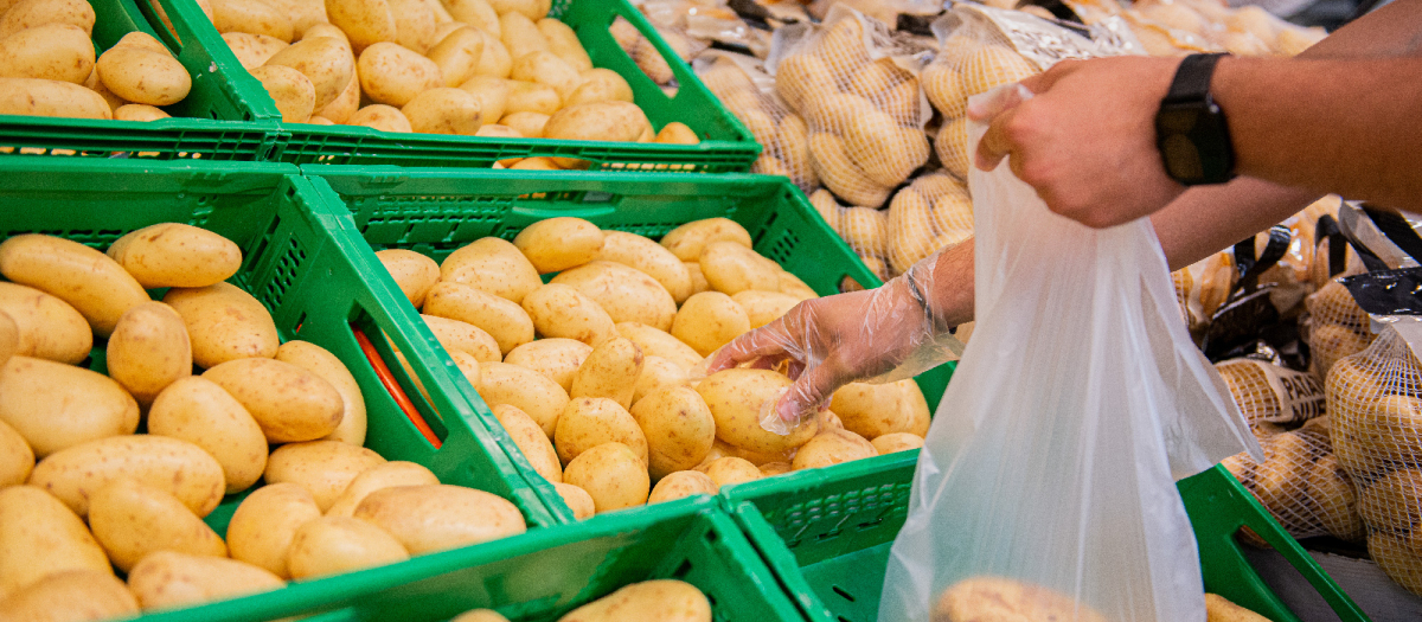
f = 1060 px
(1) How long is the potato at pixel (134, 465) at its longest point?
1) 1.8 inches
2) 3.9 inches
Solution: 2) 3.9 inches
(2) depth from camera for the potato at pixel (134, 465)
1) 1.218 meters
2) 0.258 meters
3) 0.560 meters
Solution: 3) 0.560 meters
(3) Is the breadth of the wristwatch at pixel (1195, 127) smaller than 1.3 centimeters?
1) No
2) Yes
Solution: 1) No
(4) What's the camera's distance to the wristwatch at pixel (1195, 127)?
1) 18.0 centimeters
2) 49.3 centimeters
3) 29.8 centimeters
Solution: 2) 49.3 centimeters
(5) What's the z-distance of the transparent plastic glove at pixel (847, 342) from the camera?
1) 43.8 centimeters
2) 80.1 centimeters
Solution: 2) 80.1 centimeters
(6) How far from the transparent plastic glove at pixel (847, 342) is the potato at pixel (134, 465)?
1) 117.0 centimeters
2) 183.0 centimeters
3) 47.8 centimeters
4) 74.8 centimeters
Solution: 3) 47.8 centimeters
